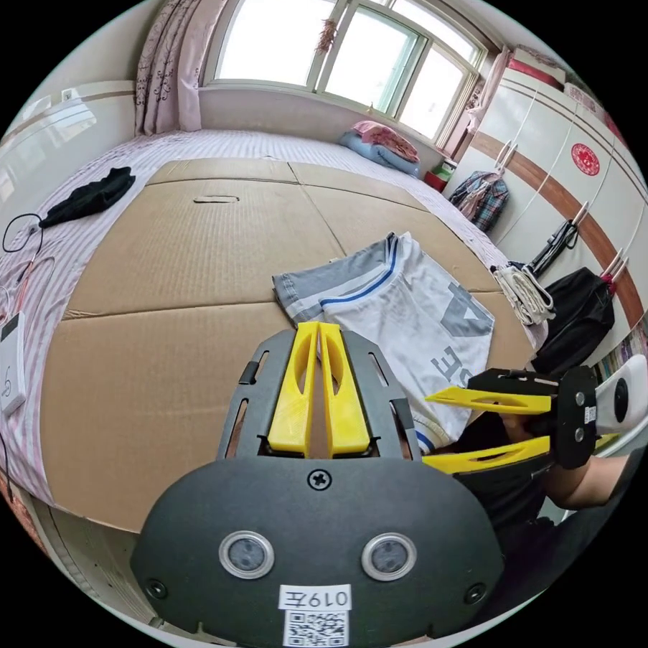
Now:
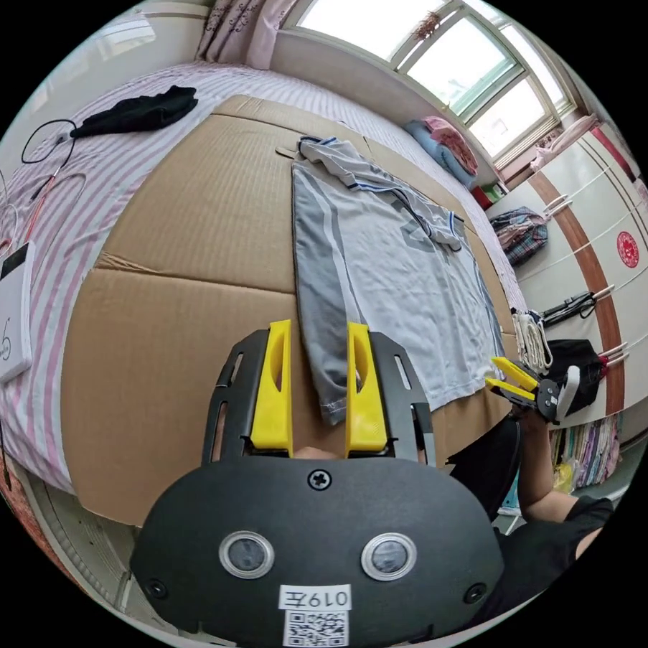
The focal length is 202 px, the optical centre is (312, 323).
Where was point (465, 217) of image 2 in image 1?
[413, 201]
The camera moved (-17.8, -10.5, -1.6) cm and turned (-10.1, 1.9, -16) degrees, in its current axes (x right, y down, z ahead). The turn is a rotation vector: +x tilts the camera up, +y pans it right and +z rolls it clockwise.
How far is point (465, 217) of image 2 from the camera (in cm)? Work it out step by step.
In image 1: (413, 201)
Lens distortion: too large to triangulate
Depth ≈ 108.6 cm
